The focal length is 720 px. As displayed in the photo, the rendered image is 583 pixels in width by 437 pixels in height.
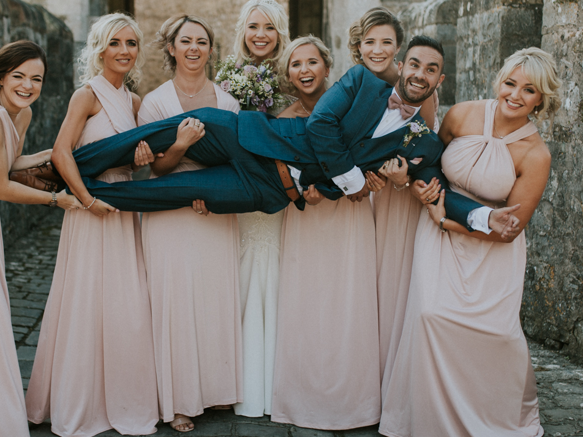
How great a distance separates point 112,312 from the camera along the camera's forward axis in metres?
3.21

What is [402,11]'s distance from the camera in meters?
8.98

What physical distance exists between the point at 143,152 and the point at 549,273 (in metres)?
2.65

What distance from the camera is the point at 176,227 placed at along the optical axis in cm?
326

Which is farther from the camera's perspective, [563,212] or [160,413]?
[563,212]

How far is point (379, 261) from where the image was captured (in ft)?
11.2

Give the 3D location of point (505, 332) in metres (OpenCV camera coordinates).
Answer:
(0.89, 0.47, 3.11)

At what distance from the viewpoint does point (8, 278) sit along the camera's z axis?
18.5 ft

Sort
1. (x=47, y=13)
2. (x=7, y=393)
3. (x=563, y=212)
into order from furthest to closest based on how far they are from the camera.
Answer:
(x=47, y=13), (x=563, y=212), (x=7, y=393)

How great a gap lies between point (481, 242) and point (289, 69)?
3.87 ft

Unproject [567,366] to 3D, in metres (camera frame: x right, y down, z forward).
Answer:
(1.50, 0.81, 4.08)

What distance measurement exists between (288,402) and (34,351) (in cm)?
174

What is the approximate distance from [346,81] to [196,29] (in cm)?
80

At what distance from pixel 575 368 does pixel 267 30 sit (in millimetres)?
2455

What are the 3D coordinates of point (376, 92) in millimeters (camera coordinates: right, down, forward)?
(364, -546, 3130)

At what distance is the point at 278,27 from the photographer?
363 cm

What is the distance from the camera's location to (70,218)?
321cm

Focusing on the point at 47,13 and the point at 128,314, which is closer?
the point at 128,314

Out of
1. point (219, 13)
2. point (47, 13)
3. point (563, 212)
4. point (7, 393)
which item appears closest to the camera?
point (7, 393)

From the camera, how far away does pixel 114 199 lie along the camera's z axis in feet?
10.3

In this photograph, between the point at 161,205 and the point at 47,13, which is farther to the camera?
the point at 47,13

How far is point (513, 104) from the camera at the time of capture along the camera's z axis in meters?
3.11

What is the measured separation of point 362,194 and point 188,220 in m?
0.79
